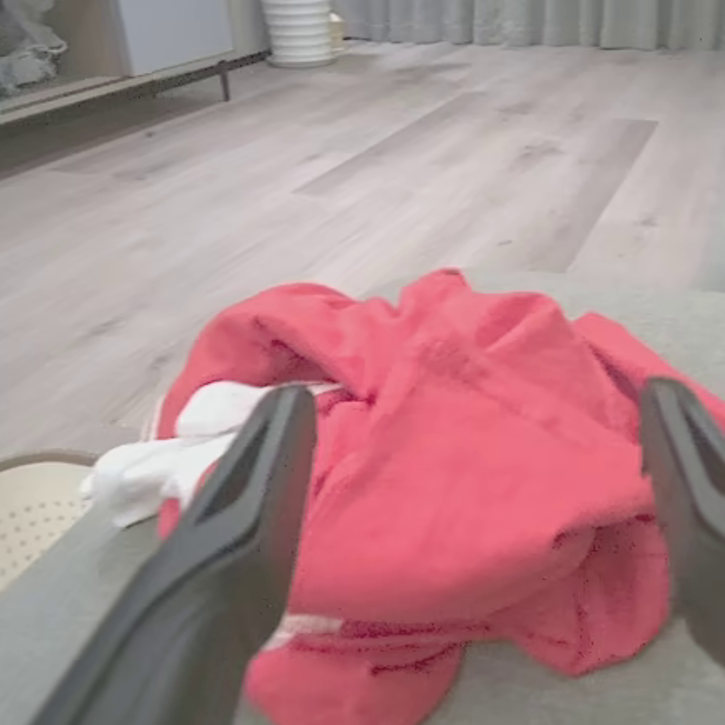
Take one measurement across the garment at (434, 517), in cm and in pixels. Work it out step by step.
Real size ≈ 19.5 cm
Endpoints: (200, 333), (618, 661)
Size in the image = √((618 - 200)² + (661 - 333)²) = 531 px
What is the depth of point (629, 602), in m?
0.256
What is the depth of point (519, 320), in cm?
31.1
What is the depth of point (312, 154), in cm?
218.7
